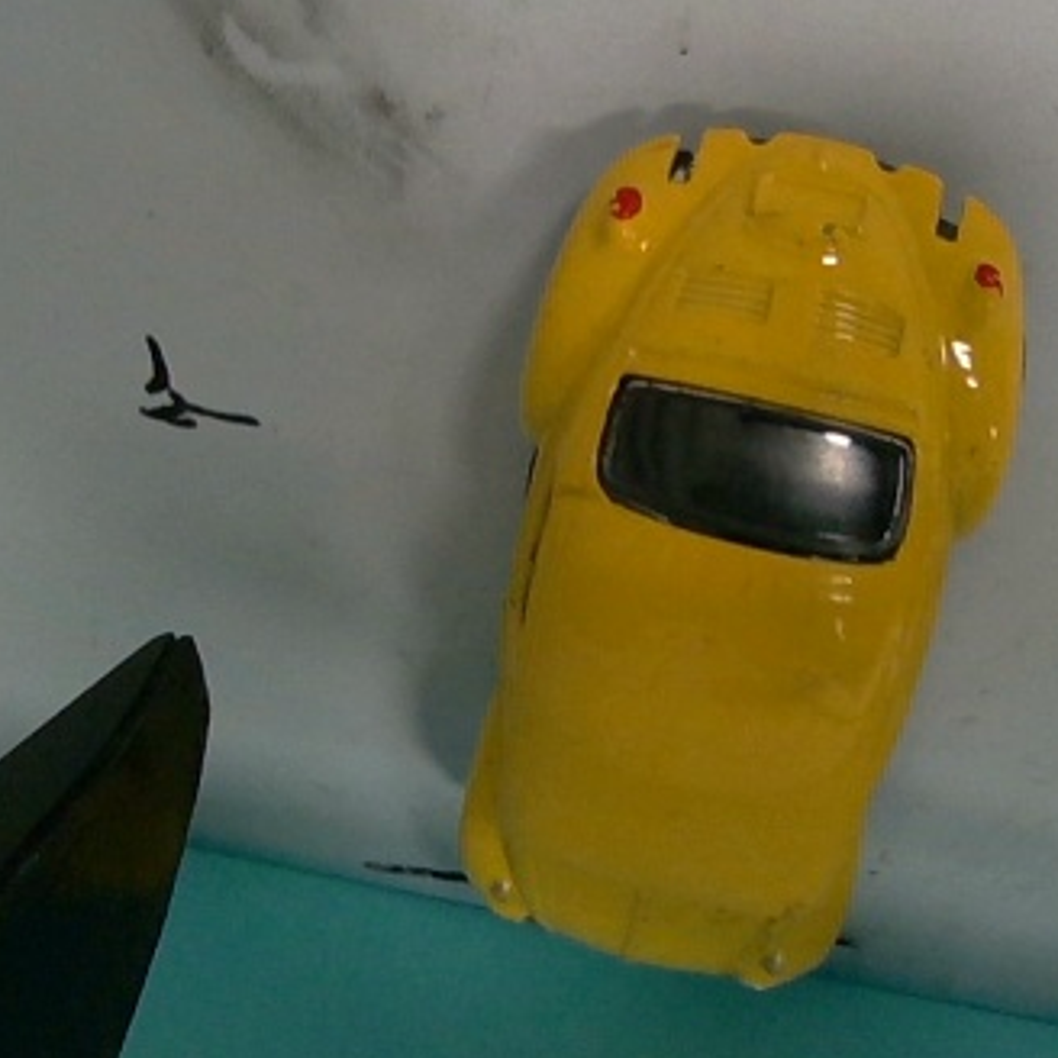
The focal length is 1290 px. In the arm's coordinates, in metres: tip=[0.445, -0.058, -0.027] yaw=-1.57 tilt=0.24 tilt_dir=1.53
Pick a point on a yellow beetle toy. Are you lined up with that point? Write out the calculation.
Yellow beetle toy: pixel (749, 553)
Going straight down, the gripper lands at: (711, 590)
Gap right in the image ≈ 0.003 m
Gap up in the image ≈ 0.003 m
Image right, in the arm's axes = (cos(yaw), sin(yaw)) = (cos(-1.57), sin(-1.57)) = (0.001, -1.000)
Image up, in the arm's axes = (-sin(yaw), cos(yaw)) = (1.000, 0.001)
Move = gap right * image right + gap up * image up = 0.003 * (0.001, -1.000) + 0.003 * (1.000, 0.001) = (0.003, -0.003) m
New position = tip + move = (0.445, -0.058) + (0.003, -0.003) = (0.448, -0.061) m
Length of the move = sqrt(0.003^2 + (-0.003)^2) = 0.004 m
Lined up (within 0.02 m)? 0.004 < 0.02, so yes
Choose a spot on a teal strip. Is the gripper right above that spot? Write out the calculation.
Teal strip: pixel (527, 1049)
Going straight down, the gripper lands at: (711, 590)
Gap right in the image ≈ -0.020 m
Gap up in the image ≈ -0.091 m
Image right, in the arm's axes = (cos(yaw), sin(yaw)) = (cos(-1.57), sin(-1.57)) = (0.001, -1.000)
Image up, in the arm's axes = (-sin(yaw), cos(yaw)) = (1.000, 0.001)
Move = gap right * image right + gap up * image up = -0.020 * (0.001, -1.000) + (-0.091) * (1.000, 0.001) = (-0.091, 0.020) m
New position = tip + move = (0.445, -0.058) + (-0.091, 0.020) = (0.354, -0.038) m
Length of the move = sqrt((-0.091)^2 + 0.020^2) = 0.093 m
Lined up (within 0.02 m)? 0.093 >= 0.02, so no
